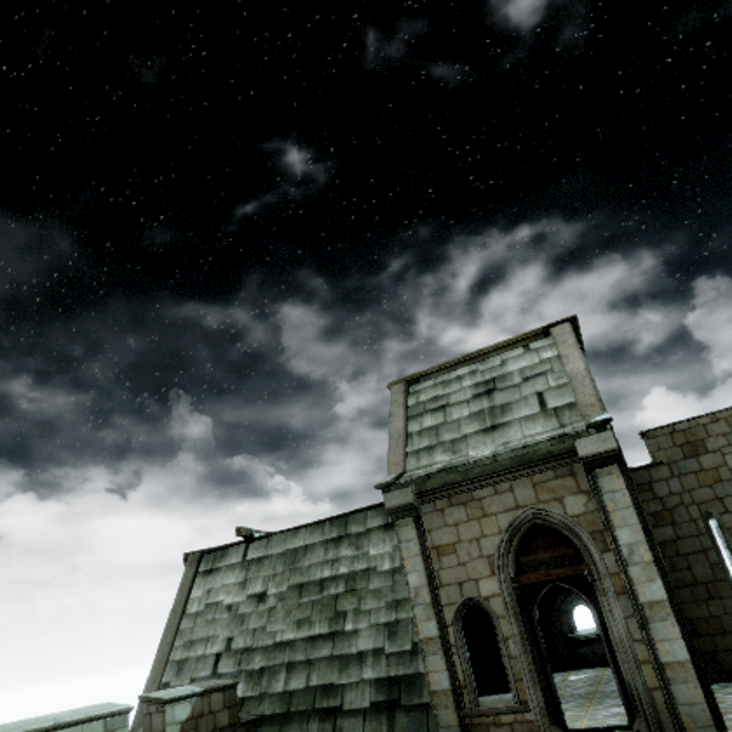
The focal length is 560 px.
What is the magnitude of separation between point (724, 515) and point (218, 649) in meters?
12.8

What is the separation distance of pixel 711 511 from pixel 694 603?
7.02 ft

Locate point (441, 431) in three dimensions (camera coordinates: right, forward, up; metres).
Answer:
(1.66, 12.67, -1.57)

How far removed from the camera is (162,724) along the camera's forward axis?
9.61 metres

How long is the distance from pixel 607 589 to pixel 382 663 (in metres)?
5.14

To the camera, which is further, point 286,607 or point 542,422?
point 286,607

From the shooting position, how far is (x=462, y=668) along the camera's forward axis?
978cm

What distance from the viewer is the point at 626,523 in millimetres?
9572

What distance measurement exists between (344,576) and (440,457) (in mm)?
4660

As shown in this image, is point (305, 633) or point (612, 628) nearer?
point (612, 628)

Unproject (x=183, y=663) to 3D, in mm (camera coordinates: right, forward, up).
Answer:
(-5006, 14129, -8198)

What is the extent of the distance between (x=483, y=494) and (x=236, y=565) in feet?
29.8

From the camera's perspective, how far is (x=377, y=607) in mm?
12898

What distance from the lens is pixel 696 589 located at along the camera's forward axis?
12.8 metres

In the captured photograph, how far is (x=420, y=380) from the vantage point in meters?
14.6

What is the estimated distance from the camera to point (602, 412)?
10.9 m

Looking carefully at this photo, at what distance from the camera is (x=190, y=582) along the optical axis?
16.5 m

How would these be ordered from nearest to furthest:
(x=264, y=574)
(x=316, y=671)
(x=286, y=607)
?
(x=316, y=671), (x=286, y=607), (x=264, y=574)

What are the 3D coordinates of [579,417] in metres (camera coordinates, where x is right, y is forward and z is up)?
(4.07, 11.11, -1.09)

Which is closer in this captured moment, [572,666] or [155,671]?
[155,671]

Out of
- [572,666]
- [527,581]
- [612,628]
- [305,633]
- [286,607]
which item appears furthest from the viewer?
[572,666]

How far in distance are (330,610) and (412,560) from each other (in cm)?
396

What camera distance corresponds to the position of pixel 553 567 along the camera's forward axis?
10.1m
